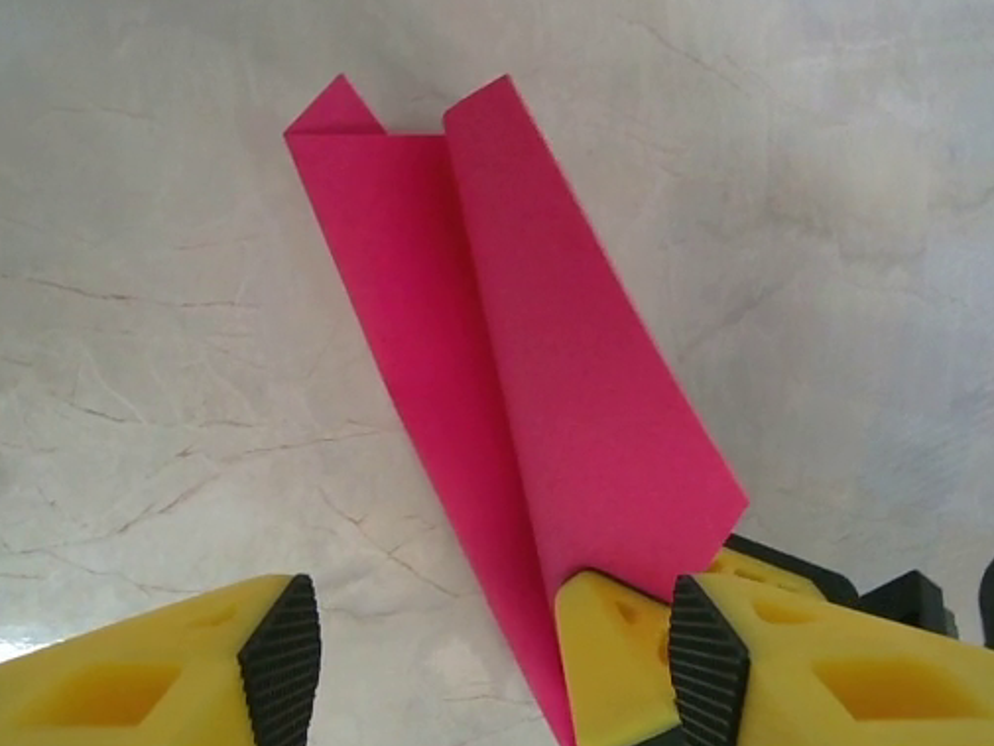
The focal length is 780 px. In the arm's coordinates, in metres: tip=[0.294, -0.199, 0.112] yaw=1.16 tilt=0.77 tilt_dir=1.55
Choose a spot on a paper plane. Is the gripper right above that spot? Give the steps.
Paper plane: at (538, 418)
Where the gripper would land: (189, 430)
Offset right in the image ≈ 0.057 m
Offset up in the image ≈ 0.001 m
Image right, in the arm's axes = (cos(yaw), sin(yaw)) = (cos(1.16), sin(1.16)) = (0.399, 0.917)
Image up, in the arm's axes = (-sin(yaw), cos(yaw)) = (-0.917, 0.399)
Move = offset right · image right + offset up · image up = 0.057 · (0.399, 0.917) + 0.001 · (-0.917, 0.399) = (0.022, 0.053) m
Target = tip + move = (0.294, -0.199) + (0.022, 0.053) = (0.316, -0.146) m
Distance to move = √(0.022² + 0.053²) = 0.057 m
Lined up (within 0.02 m)? 0.057 ≥ 0.02, so no
